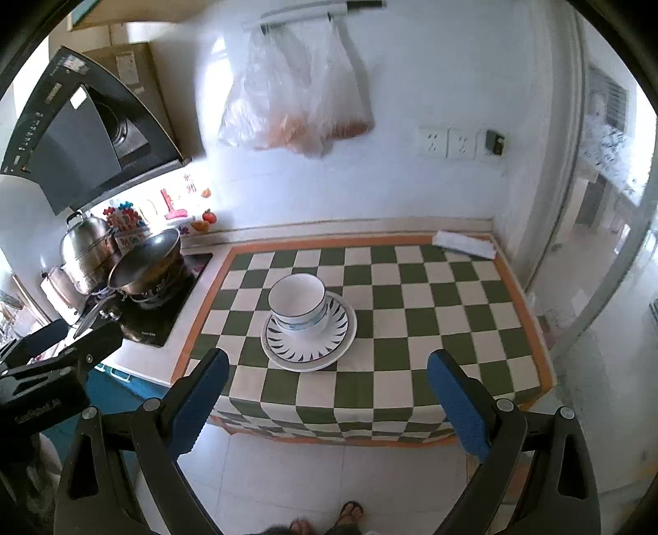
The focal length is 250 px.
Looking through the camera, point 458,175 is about six hundred forty-two millimetres away.
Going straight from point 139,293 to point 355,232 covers seven hundred twenty-one millimetres.
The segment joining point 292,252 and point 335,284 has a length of two hundred seven millimetres.
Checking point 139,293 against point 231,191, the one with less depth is point 139,293.
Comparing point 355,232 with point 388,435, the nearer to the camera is point 388,435.
